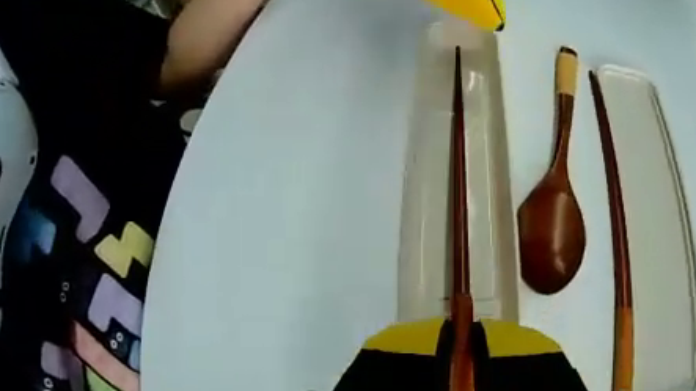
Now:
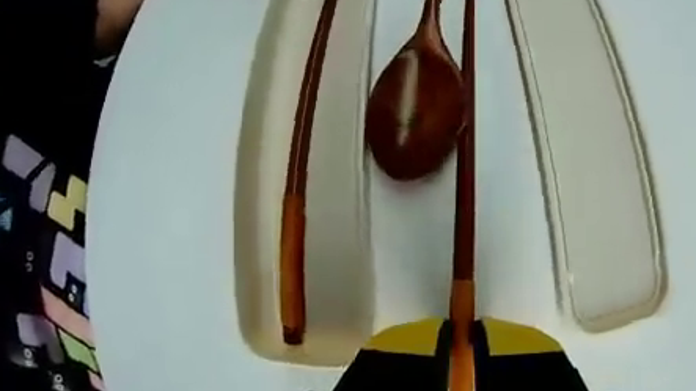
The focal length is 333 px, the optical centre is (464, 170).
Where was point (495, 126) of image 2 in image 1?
[597, 248]
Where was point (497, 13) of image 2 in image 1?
[596, 151]
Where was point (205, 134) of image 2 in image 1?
[331, 229]
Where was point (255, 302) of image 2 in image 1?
hidden
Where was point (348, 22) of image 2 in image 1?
[475, 147]
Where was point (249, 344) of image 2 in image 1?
out of view
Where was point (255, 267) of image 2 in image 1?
hidden
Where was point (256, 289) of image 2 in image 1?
hidden
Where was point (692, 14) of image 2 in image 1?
out of view
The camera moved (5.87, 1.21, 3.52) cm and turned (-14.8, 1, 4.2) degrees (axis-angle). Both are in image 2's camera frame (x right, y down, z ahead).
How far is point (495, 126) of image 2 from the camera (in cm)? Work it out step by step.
Same point in image 1: (597, 248)
Lens distortion: too large to triangulate
Depth by eye ≈ 14.2 cm
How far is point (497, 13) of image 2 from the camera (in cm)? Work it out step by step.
Same point in image 1: (596, 151)
Lens distortion: too large to triangulate
Depth by eye ≈ 15.7 cm
